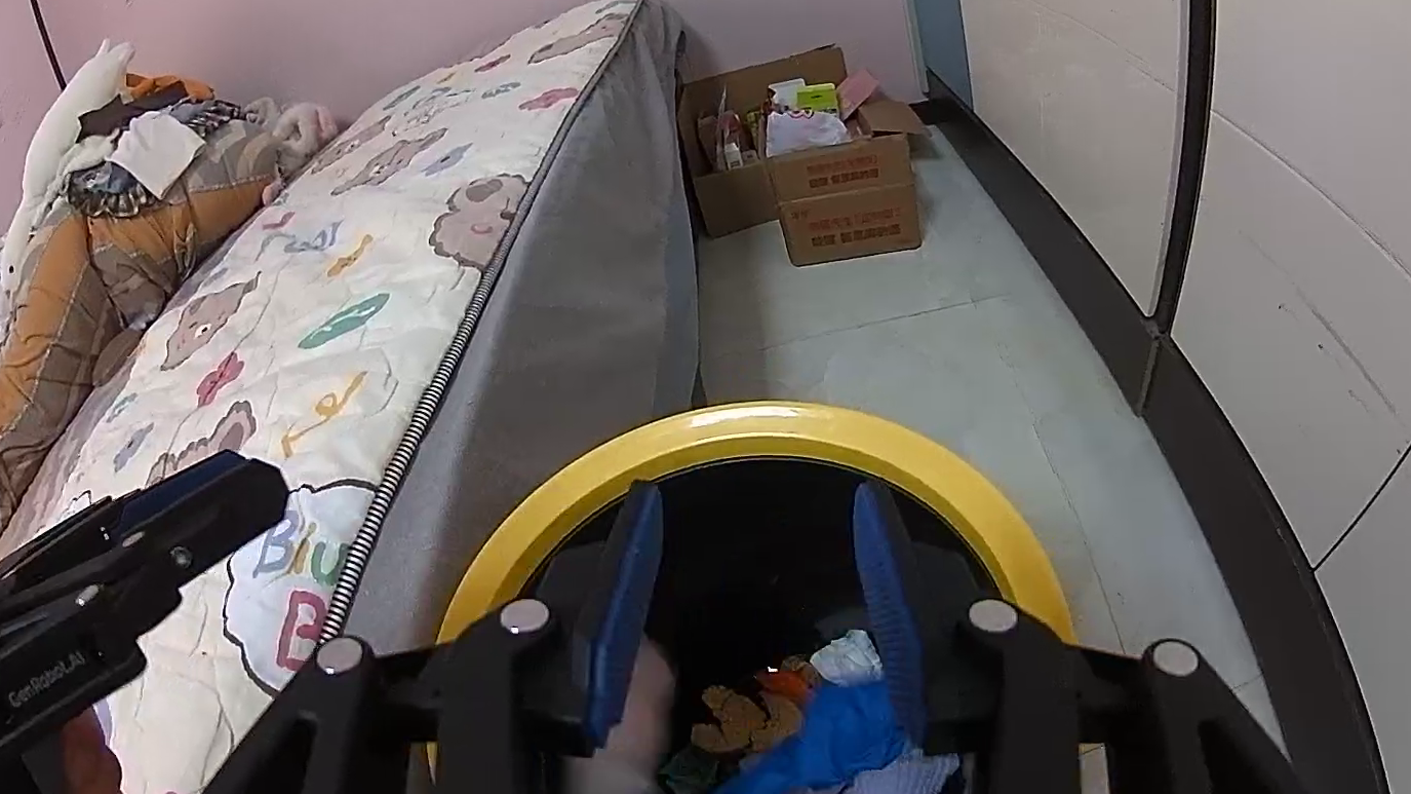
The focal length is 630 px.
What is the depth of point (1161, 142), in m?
0.597
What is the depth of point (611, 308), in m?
0.601
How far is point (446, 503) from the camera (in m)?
0.311
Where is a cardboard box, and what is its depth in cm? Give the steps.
Location: (833, 226)
Opposite edges: (784, 234), (918, 213)
Span in pixels = sqrt((918 - 784)**2 + (234 - 213)**2) = 136 px
Actual span ~ 27.9 cm
Distance = focal length * actual span / span in pixels = 630 * 27.9 / 136 = 129.2 cm
